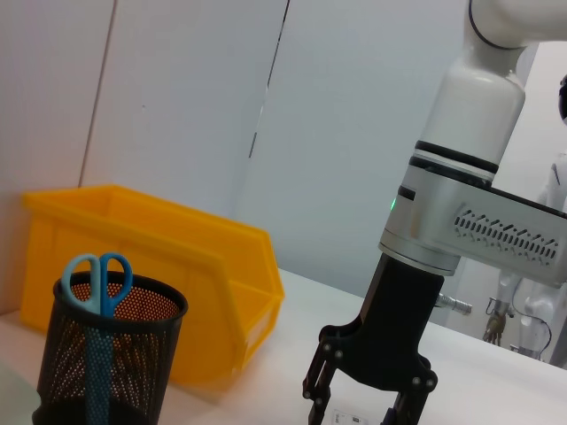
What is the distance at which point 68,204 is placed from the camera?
0.507 m

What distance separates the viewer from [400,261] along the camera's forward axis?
14.07 inches

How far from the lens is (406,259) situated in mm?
353

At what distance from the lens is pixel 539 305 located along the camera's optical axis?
169.8cm

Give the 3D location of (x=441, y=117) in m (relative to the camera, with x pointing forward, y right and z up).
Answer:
(0.349, 0.106, 0.063)

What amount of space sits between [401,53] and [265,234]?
460mm

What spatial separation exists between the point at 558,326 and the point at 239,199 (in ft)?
4.527

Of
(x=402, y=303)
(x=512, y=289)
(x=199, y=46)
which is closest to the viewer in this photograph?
(x=402, y=303)

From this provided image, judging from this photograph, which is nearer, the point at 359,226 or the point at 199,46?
the point at 199,46

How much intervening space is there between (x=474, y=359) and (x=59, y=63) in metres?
0.581

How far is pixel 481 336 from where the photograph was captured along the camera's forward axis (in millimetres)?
2435

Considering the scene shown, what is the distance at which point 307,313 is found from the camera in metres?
0.695

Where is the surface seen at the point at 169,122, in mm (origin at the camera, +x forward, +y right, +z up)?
(658, -131, 112)

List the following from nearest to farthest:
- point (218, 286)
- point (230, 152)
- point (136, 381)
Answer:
point (136, 381), point (218, 286), point (230, 152)

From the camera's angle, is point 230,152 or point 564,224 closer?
point 564,224

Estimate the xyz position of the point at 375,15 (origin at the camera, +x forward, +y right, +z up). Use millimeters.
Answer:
(854, 154, 314)

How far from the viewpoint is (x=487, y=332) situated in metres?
2.303

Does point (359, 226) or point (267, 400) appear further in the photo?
point (359, 226)

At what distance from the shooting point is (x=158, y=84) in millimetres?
613

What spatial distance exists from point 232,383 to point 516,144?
227.6cm

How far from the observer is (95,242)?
1.459 feet

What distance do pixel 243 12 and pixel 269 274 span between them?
1.307 feet

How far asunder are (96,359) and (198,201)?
0.493 meters
